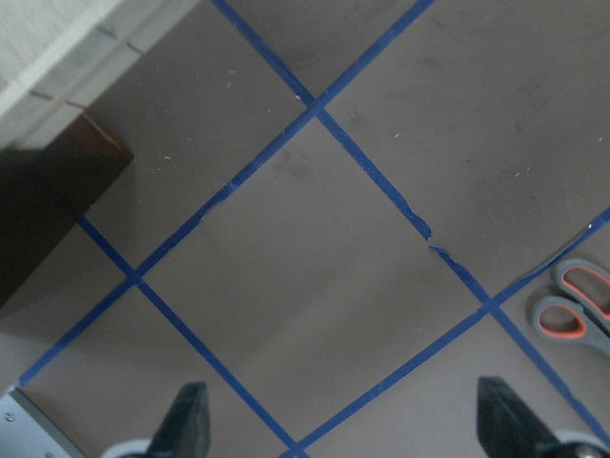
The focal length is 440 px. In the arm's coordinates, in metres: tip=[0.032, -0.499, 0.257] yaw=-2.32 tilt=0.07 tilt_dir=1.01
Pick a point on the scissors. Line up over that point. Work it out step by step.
Scissors: at (589, 324)
Spot straight below the gripper: (341, 260)
Gap right in the picture ≈ 0.218 m
Gap up in the picture ≈ -0.058 m
Picture right, in the arm's axes = (cos(yaw), sin(yaw)) = (cos(-2.32), sin(-2.32)) = (-0.681, -0.732)
Picture up, in the arm's axes = (-sin(yaw), cos(yaw)) = (0.732, -0.681)
Move = gap right · picture right + gap up · picture up = 0.218 · (-0.681, -0.732) + (-0.058) · (0.732, -0.681) = (-0.191, -0.120) m
Goal = tip + move = (0.032, -0.499) + (-0.191, -0.120) = (-0.159, -0.619) m
Length of the move = √((-0.191)² + (-0.120)²) = 0.226 m
Lined up to begin with (within 0.02 m)? 0.226 ≥ 0.02, so no
